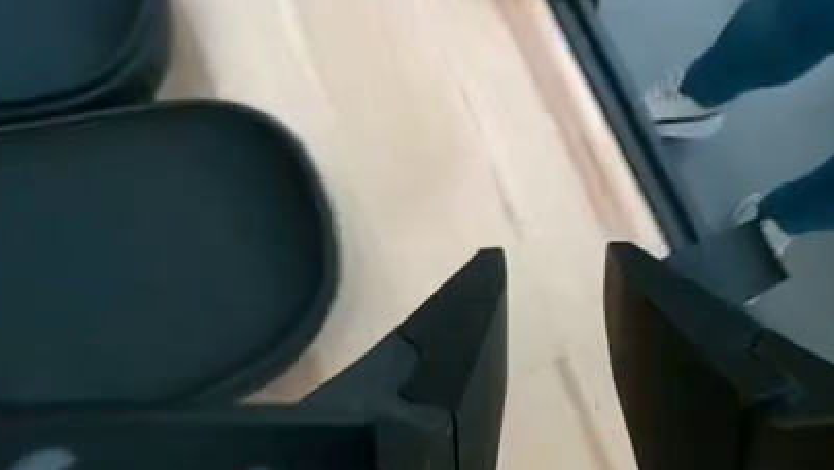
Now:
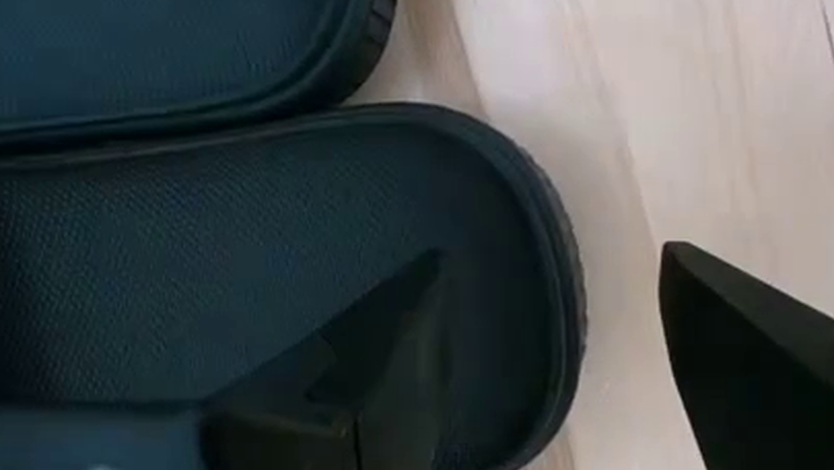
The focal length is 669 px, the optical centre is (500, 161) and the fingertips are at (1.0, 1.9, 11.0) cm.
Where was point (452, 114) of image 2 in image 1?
[243, 107]
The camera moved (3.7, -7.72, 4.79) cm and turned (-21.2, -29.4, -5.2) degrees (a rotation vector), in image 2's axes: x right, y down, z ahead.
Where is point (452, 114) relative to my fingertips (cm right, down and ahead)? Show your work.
Match in image 1: (243, 107)
Lens distortion: small
With the camera's turn undone = (243, 107) rotated by (21.2, 29.4, 5.2) degrees = (613, -165)
Disparity in y = -165 - 114 = -279 px
Pixels from centre = -165 - 161 = -326 px
Depth = (focal length * move down - pixels from centre * move ahead) / disparity = (669 * (-7.72) - (-326) * 4.79) / (-279) = (-5164.68 - (-1561.54)) / (-279) = -3603.14 / (-279) = 12.9 cm
Right of the camera = (x - centre x) * depth / focal length = (452 - 500) * 12.9 / 669 = -0.9 cm
Down from the camera = (y - centre y) * depth / focal length = (114 - 161) * 12.9 / 669 = -0.9 cm
From the fingertips = (right, down, depth) - fingertips = (-0.9, -0.9, 12.9) - (1.0, 1.9, 11.0) = (-1.9, -2.8, 1.9) cm
Is that point where the fingertips would close? no
